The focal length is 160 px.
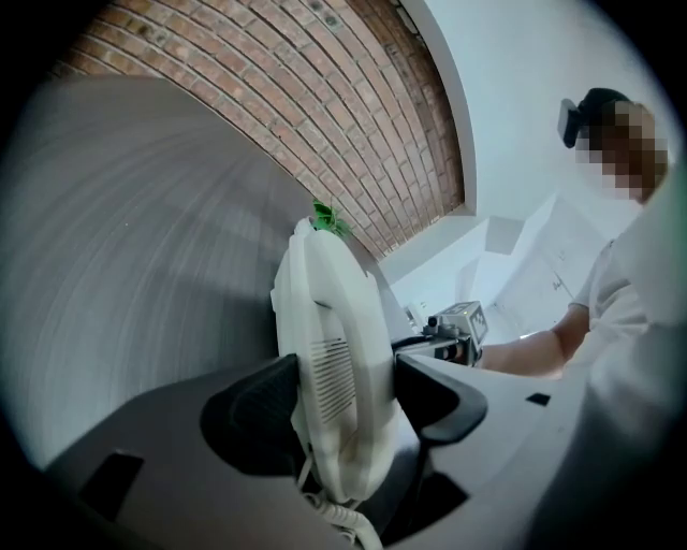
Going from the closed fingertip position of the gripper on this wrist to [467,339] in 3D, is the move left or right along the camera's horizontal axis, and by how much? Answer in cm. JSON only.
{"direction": "right", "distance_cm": 18.3}

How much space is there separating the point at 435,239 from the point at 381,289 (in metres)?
0.547

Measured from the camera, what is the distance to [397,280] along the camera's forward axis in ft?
3.067

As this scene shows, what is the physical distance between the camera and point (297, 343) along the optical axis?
8.8cm

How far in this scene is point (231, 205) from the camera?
0.177 m

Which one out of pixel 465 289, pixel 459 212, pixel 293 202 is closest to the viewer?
pixel 293 202

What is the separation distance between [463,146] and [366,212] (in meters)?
0.546

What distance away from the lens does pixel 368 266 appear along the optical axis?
690mm

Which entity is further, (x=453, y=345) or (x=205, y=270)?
(x=453, y=345)

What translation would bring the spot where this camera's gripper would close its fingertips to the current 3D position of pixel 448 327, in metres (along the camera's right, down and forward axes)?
(0.169, 0.035, 0.131)

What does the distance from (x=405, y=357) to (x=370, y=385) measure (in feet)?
0.080

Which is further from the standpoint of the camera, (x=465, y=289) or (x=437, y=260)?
(x=465, y=289)

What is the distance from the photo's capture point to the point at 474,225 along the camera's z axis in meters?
0.765

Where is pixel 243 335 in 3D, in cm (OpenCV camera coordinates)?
(-7.9, 4.7, 11.0)

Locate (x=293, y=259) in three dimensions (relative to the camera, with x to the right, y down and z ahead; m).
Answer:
(-0.033, -0.010, 0.102)

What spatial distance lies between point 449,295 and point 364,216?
6.972 ft

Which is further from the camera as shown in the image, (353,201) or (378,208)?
(378,208)

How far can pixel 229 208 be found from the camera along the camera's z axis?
171 millimetres

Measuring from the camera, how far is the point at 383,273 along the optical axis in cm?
100.4

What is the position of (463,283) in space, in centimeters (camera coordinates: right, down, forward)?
(158.6, 10.4, 187.5)

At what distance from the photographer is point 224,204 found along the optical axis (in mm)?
167

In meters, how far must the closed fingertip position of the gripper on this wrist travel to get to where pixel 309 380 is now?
0.041

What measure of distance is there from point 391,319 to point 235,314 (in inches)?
18.64

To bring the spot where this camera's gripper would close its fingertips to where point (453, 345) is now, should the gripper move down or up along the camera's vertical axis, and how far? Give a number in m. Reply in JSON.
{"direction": "down", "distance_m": 0.055}

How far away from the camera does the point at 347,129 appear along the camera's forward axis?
0.446 meters

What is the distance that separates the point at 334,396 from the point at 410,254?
3.210ft

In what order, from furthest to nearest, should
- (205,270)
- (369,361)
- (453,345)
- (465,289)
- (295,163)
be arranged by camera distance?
1. (465,289)
2. (295,163)
3. (453,345)
4. (205,270)
5. (369,361)
